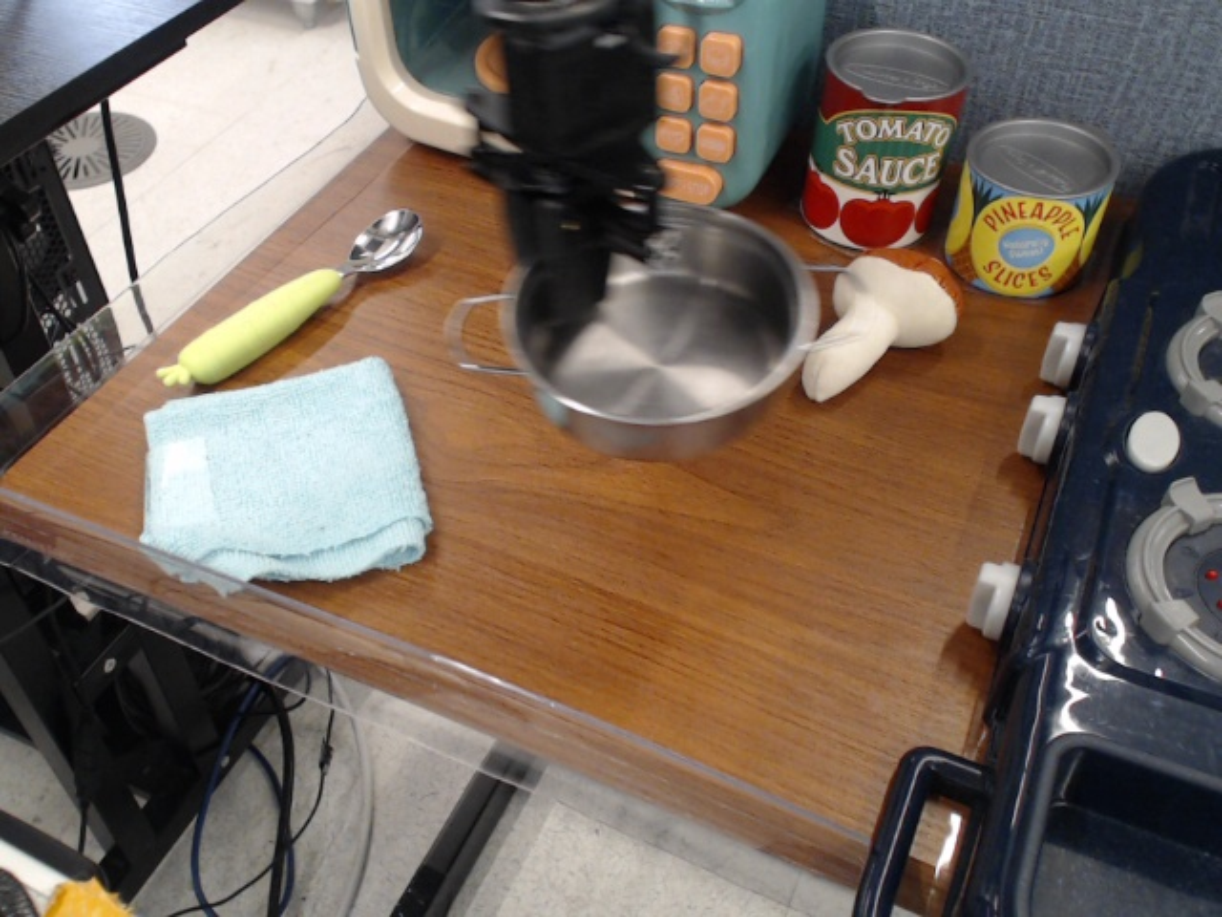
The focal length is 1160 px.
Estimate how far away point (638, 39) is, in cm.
37.3
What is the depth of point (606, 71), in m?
0.370
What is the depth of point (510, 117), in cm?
38.4
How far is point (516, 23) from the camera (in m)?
0.346
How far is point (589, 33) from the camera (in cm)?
35.9
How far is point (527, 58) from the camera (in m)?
0.361
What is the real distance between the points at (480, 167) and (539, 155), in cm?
5.5
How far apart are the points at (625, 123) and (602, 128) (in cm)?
1.0
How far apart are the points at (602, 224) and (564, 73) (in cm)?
4.9
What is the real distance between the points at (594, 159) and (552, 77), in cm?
2.8
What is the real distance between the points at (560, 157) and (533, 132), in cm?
1.4
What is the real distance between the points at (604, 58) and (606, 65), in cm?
0.3
